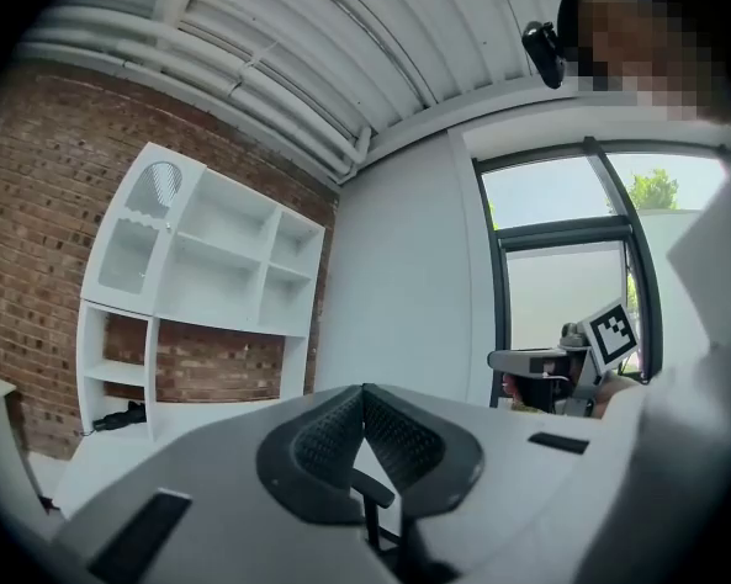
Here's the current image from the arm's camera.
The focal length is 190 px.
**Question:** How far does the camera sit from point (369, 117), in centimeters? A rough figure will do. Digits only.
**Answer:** 115

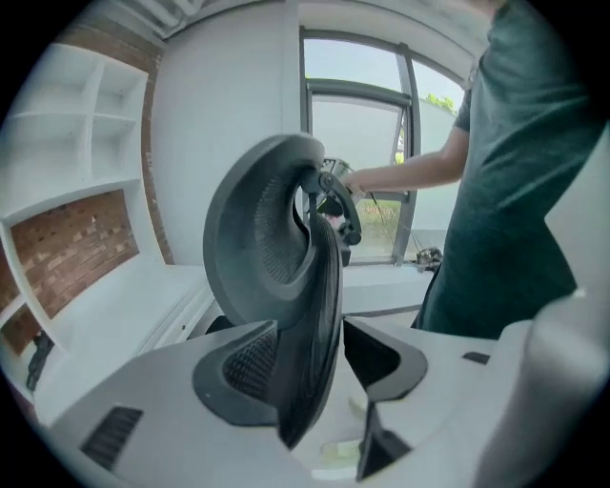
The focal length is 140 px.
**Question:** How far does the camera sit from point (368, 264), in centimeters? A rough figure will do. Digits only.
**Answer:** 131

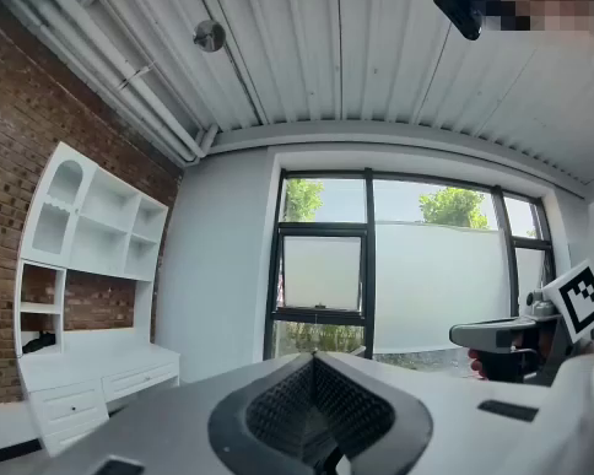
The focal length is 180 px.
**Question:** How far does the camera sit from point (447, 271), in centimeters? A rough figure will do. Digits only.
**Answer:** 144

